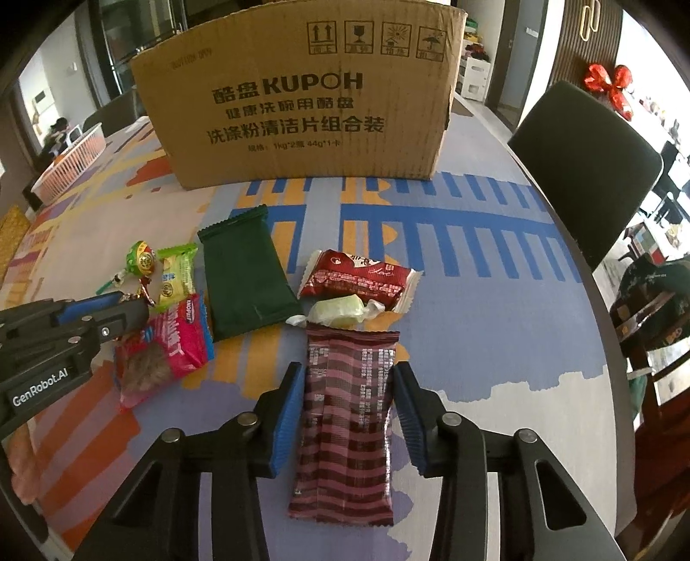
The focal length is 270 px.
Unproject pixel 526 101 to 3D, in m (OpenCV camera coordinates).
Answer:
(1.619, -1.788, 1.507)

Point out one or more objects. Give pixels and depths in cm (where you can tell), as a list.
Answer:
- dark green packet [246, 276]: 14.5 cm
- pink-and-white slatted basket [71, 164]
- tall cardboard box [302, 108]: 14.5 cm
- maroon striped snack bar [345, 423]: 10.7 cm
- red packet [358, 276]: 13.3 cm
- pink packet [173, 345]: 11.5 cm

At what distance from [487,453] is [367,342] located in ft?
0.25

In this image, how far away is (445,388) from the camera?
122 mm

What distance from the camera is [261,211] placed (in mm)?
170

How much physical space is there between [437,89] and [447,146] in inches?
5.02

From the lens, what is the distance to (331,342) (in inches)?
4.98

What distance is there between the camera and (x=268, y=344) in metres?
0.14

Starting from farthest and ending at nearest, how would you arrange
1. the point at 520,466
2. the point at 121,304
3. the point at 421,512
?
1. the point at 121,304
2. the point at 421,512
3. the point at 520,466

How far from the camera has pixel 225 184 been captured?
0.680ft

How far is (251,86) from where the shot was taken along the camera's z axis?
12.5 centimetres

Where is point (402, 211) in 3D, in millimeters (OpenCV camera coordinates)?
(39, -62, 184)

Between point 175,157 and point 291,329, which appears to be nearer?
point 291,329

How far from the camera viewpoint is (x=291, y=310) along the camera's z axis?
0.444 feet

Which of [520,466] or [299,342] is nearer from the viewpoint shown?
[520,466]

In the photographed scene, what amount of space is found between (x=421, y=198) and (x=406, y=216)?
1.07 inches

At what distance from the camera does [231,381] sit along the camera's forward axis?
124 mm

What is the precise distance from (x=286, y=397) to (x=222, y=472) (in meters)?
0.04
